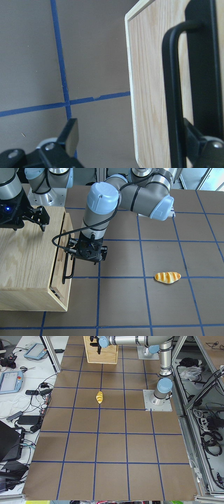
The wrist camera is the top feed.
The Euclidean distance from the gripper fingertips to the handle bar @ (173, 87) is 2 in.
